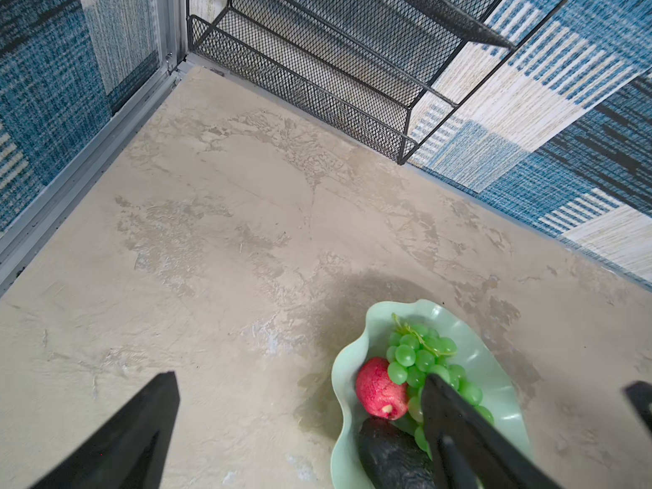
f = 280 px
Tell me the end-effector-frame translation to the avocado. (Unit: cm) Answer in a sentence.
Seen from the gripper's frame, the fingertips reach the avocado by moving 8.8 cm to the right, 20.0 cm down and 7.5 cm forward.
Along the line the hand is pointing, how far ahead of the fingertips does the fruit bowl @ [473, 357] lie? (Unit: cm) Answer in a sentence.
The remaining forward travel before the fingers are even with the fruit bowl is 17.2 cm.
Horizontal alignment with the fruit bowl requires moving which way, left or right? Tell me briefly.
Measured against the claw, the fruit bowl lies right.
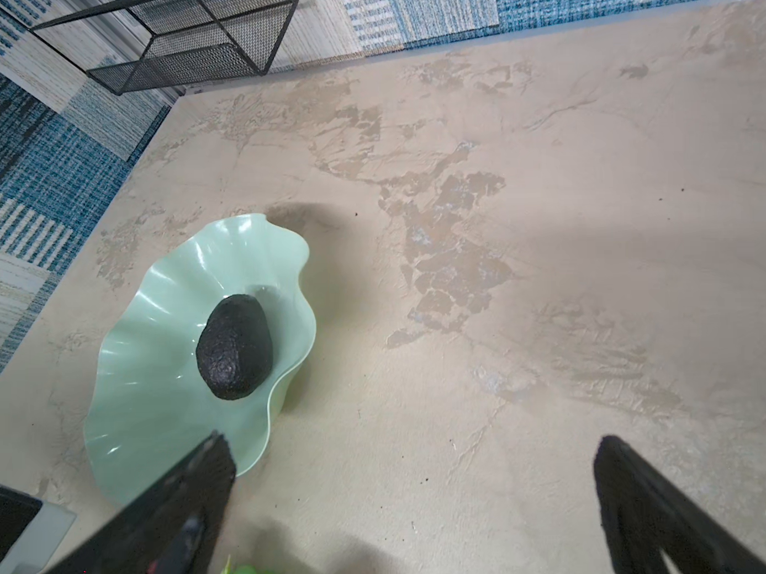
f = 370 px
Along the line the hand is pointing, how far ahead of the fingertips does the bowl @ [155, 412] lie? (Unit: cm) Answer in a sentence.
The remaining forward travel before the fingers are even with the bowl is 17.7 cm.
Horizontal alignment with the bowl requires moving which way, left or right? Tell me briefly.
Measured against the claw, the bowl lies left.
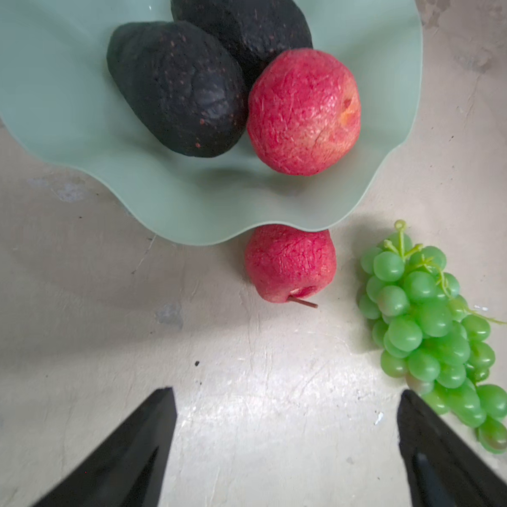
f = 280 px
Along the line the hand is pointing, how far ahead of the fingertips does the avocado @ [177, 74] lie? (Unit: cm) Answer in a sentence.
The remaining forward travel before the fingers are even with the avocado @ [177, 74] is 9.2 cm.
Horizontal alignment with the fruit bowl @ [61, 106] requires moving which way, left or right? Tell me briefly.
Measured against the claw, the fruit bowl lies left.
